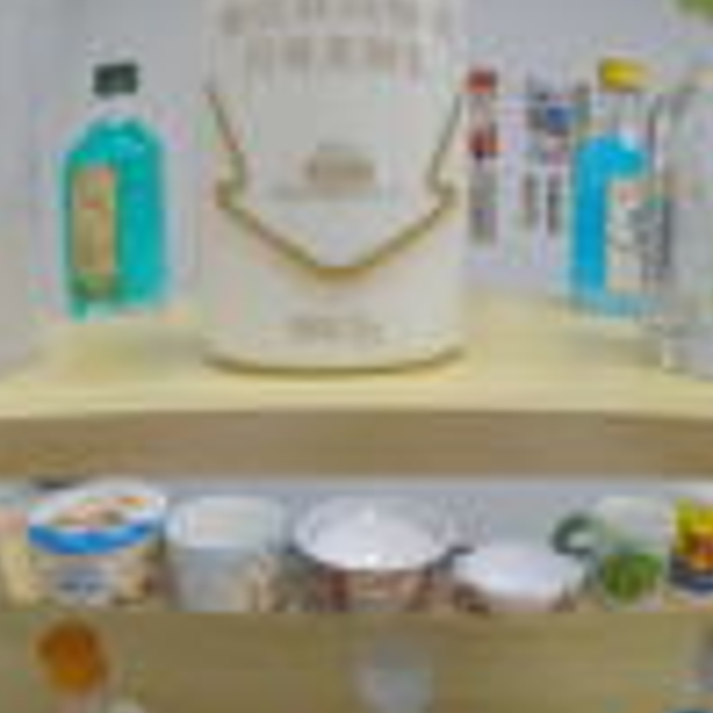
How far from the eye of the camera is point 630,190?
19.3 centimetres

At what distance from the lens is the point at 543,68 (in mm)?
1767

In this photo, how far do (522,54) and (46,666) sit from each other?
2022 mm

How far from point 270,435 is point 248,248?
0.107 ft

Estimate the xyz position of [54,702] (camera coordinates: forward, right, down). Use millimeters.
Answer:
(237, -145, 153)

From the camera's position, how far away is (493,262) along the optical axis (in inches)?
74.45

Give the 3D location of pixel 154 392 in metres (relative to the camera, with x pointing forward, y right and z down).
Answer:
(0.100, -0.033, 0.005)

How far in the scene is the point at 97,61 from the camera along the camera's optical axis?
1813 mm

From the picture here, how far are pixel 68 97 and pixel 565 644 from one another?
82.91 inches

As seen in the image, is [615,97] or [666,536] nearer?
[615,97]

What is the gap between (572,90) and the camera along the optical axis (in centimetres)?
177.6

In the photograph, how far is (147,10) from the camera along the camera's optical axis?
177.1cm

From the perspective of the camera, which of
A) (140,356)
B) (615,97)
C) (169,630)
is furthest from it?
(169,630)

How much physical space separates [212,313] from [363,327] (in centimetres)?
2.9

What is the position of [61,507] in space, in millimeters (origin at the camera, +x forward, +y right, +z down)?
(576, -301, 140)

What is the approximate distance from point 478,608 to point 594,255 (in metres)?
0.467

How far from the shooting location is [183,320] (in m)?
0.188

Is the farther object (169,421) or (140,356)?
(140,356)

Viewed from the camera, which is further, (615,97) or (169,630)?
(169,630)

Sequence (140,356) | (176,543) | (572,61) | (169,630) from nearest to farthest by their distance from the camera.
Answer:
(140,356) < (169,630) < (176,543) < (572,61)

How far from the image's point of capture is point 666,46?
1.722 metres

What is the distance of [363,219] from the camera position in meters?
0.099

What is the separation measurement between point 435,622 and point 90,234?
0.248 meters
